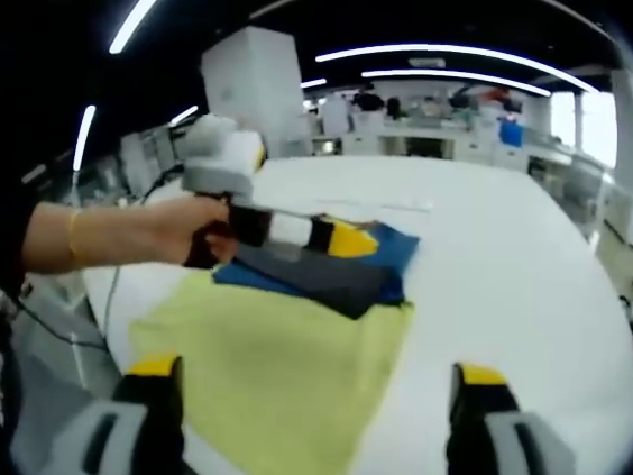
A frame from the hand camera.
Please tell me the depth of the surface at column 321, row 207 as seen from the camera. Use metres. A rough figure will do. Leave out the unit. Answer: 0.58
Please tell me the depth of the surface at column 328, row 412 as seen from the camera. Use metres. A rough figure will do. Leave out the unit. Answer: 0.16
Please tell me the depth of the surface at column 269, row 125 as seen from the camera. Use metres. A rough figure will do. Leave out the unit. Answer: 2.68
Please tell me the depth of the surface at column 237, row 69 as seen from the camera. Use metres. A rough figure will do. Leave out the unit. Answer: 2.32
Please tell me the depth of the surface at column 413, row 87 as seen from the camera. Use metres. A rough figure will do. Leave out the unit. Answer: 5.14
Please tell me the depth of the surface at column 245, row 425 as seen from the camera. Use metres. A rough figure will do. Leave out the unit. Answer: 0.16
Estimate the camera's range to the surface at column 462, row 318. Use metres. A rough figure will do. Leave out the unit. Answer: 0.23
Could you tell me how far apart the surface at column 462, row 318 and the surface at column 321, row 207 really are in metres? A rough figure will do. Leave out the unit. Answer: 0.43
